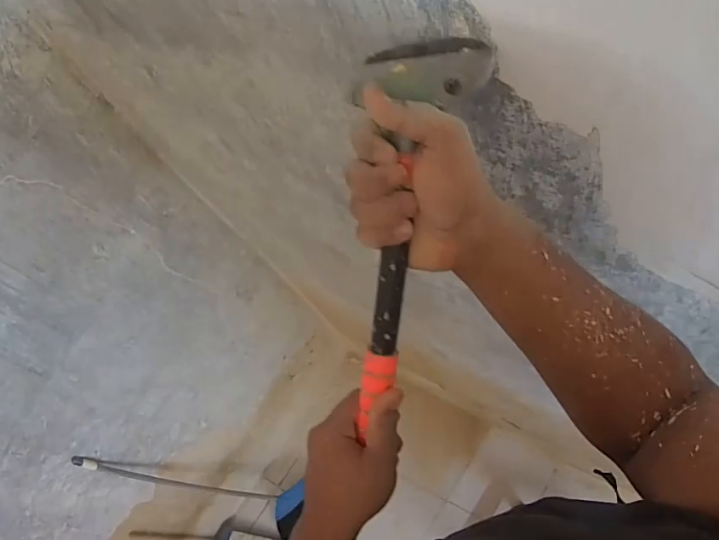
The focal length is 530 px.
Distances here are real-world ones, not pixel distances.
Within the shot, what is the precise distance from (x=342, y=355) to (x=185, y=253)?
3.455 ft

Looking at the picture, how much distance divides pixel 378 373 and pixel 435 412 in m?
1.584

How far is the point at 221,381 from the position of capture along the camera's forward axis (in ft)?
5.068

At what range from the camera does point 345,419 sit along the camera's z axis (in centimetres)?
37.7

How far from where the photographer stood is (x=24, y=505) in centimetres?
109.0

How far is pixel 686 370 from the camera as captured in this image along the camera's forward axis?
0.302 metres

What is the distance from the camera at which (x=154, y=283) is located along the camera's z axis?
116.5 centimetres

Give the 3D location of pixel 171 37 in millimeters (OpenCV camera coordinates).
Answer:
(-202, -250, 501)

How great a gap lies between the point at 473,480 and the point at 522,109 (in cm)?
172.7

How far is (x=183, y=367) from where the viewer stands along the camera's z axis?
1385 mm

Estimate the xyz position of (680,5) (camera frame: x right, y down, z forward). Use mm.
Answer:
(1883, -1437, 2293)

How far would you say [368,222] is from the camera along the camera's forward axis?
0.328 metres

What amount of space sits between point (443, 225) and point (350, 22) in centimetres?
15.2

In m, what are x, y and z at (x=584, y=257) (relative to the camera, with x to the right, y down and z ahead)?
(0.201, -0.008, 0.436)

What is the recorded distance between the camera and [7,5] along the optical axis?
0.614 meters

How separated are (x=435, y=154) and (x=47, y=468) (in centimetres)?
130.5

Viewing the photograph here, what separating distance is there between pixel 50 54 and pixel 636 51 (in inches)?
106.08

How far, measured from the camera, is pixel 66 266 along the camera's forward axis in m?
0.947
